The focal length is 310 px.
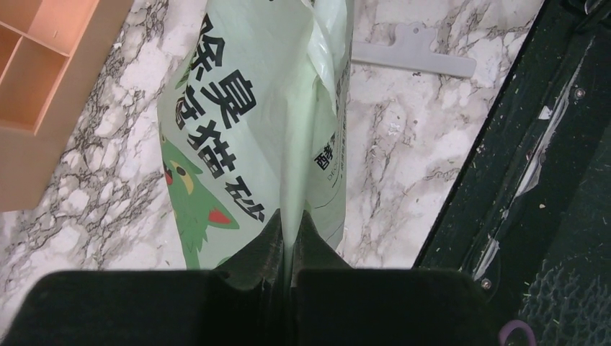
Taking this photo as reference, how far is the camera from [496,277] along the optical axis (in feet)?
1.139

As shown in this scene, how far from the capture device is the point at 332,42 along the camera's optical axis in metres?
0.116

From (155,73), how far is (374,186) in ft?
0.881

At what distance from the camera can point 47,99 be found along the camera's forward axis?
0.315 m

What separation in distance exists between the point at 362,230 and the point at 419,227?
6.4 cm

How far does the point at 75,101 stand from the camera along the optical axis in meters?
0.319

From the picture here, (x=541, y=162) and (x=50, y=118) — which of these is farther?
(x=541, y=162)

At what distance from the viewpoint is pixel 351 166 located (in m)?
0.345

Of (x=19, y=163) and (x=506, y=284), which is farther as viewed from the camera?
(x=506, y=284)

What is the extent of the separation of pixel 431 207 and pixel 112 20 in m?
0.395

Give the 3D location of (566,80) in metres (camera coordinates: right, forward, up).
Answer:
(0.295, 0.353, 0.110)

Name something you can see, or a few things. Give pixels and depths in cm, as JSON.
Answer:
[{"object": "litter bag", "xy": [245, 130], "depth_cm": 15.8}]

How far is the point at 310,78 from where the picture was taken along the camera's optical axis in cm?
11.6

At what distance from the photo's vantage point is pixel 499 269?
0.347 metres

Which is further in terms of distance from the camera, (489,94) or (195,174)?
(489,94)

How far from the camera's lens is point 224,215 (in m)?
0.194

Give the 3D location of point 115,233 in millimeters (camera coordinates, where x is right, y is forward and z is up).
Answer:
(-209, 335, -62)

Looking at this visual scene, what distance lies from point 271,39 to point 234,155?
0.062 metres
